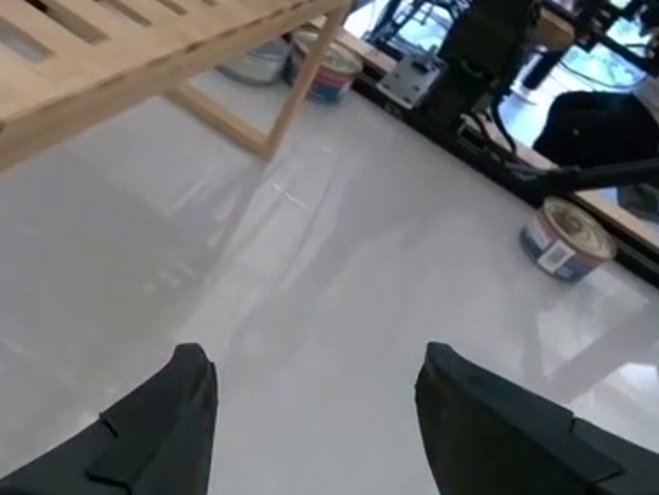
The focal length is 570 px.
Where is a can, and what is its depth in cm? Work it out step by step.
Pixel: (565, 238)
Edges: (537, 214), (591, 268)
Span in the image = sqrt((591 - 537)^2 + (268 - 214)^2) = 76 px
True span ≈ 7.4 cm
Distance = focal length * true span / span in the image = 570 * 7.4 / 76 = 55.5 cm
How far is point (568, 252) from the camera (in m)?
0.548
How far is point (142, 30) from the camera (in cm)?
17.2
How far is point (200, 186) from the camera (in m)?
0.449
